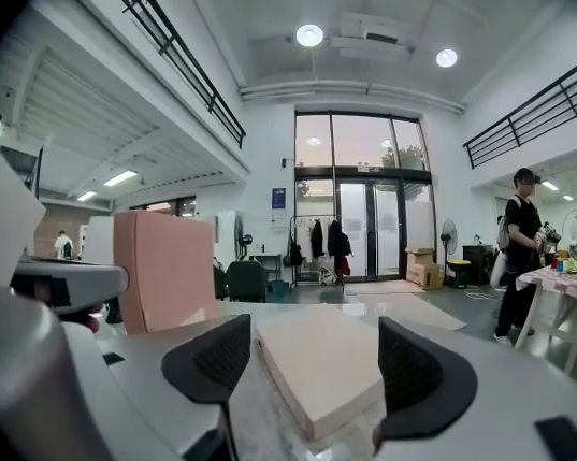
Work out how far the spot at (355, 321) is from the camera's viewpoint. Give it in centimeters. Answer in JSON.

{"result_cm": 36.5}

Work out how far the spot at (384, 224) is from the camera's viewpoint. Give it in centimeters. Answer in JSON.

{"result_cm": 347.7}

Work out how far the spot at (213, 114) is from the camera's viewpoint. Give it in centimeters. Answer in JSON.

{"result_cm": 256.7}

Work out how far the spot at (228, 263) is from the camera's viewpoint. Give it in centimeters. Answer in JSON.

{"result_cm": 320.3}

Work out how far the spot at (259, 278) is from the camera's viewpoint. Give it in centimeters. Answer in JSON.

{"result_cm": 163.6}

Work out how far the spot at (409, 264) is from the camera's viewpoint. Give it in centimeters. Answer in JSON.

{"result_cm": 301.5}

